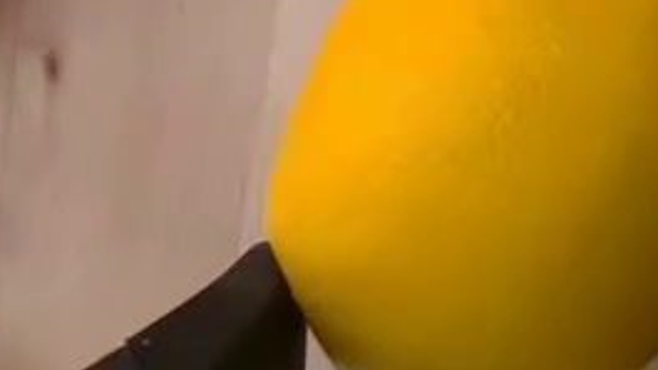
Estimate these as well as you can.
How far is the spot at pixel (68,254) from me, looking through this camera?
Along the camera's viewing axis, the spot at pixel (68,254) is 14.9 cm out.
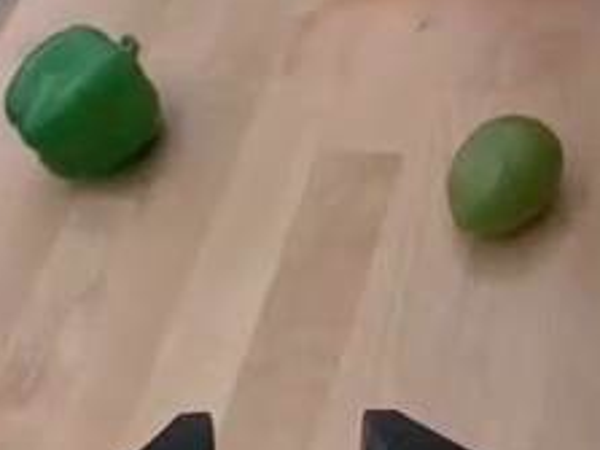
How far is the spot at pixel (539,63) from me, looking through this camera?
Along the camera's viewing axis, the spot at pixel (539,63) is 49.6 cm out.
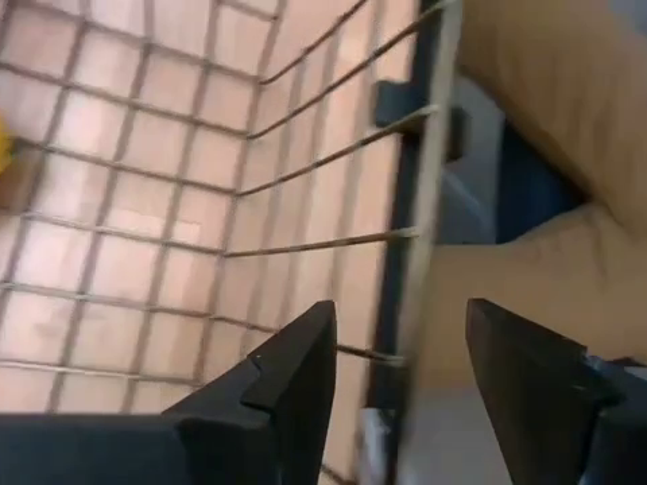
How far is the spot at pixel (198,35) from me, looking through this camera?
Along the camera's viewing axis, the spot at pixel (198,35) is 21.3 cm out.
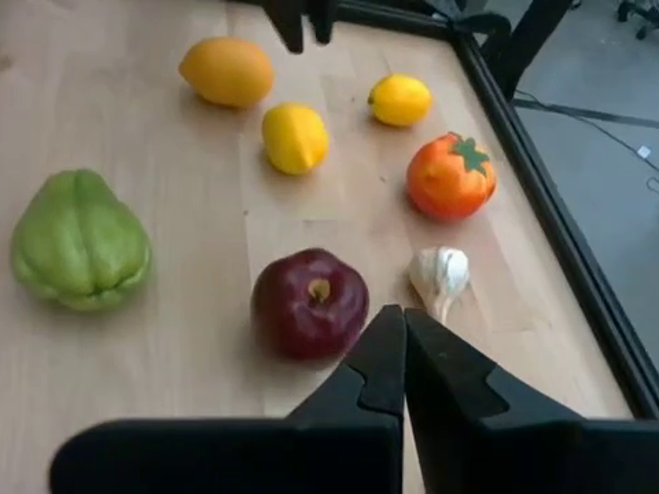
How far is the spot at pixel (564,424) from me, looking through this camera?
Along the camera's viewing axis, the spot at pixel (564,424) is 3.5 cm out.
